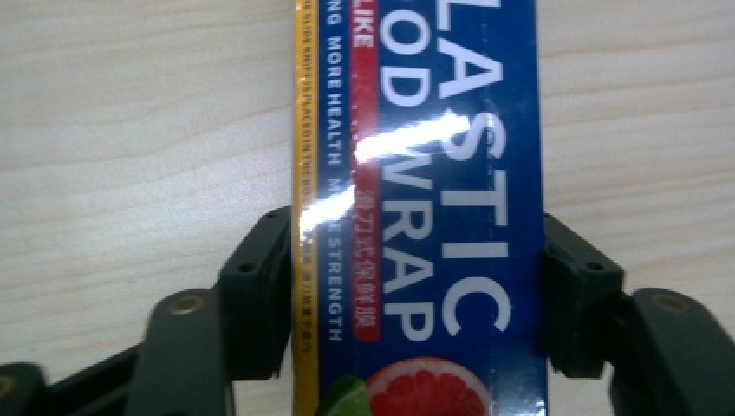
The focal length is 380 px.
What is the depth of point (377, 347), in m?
0.071
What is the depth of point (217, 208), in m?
0.122
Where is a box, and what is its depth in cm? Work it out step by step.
Pixel: (420, 215)
Opposite edges: (295, 207), (541, 207)
Size in pixels = 541 − 295 = 246 px
Physical size ≈ 5.0 cm
Depth = focal length × physical size ÷ size in pixels = 380 × 5.0 ÷ 246 = 7.7 cm
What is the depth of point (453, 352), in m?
0.073
